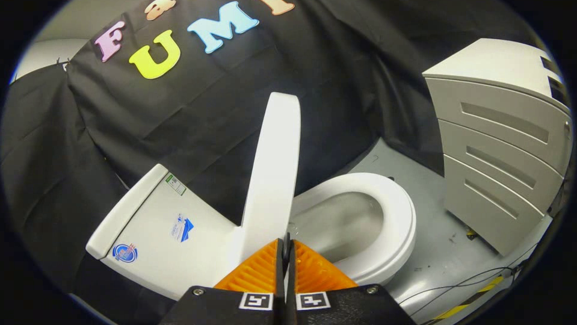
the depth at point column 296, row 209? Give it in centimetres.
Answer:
55.0 cm.
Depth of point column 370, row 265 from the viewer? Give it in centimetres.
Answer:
27.7 cm.
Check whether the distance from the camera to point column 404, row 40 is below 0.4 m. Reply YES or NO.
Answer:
NO.
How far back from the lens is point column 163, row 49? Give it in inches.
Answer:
35.2 in.
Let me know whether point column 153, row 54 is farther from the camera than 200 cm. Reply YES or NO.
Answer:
NO.
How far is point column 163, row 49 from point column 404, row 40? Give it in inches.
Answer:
60.3 in.
